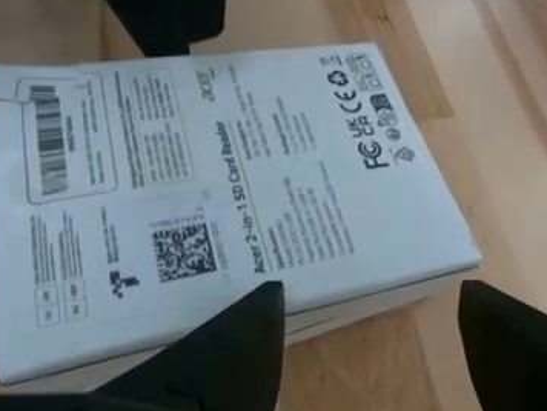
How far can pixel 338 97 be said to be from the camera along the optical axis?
152 mm

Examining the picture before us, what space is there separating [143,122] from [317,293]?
0.215 ft

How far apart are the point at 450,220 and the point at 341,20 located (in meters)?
0.125

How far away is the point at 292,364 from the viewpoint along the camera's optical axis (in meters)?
0.143

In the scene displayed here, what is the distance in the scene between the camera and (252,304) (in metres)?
0.092

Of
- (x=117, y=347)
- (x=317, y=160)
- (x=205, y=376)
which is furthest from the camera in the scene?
(x=317, y=160)

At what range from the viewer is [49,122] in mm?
136

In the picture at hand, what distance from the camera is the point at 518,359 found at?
0.246ft

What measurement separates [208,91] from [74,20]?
9.1cm

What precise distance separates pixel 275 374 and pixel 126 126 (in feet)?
0.258

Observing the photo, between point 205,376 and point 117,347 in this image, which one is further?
point 117,347

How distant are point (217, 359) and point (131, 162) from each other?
0.243ft

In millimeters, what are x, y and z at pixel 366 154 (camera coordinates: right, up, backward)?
(27, 15, -142)

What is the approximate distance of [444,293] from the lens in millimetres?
158

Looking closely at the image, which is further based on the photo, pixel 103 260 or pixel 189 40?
pixel 189 40

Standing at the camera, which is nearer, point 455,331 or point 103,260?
point 103,260

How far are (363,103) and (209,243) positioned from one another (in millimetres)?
66

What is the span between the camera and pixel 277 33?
213 millimetres

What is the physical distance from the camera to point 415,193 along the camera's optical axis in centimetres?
13.7

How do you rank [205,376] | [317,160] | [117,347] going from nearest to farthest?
1. [205,376]
2. [117,347]
3. [317,160]

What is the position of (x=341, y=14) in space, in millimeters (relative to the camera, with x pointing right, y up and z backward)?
(31, 86, -224)

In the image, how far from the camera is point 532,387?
0.071m

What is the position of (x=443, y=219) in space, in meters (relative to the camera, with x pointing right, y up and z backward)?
(0.047, -0.004, -0.134)
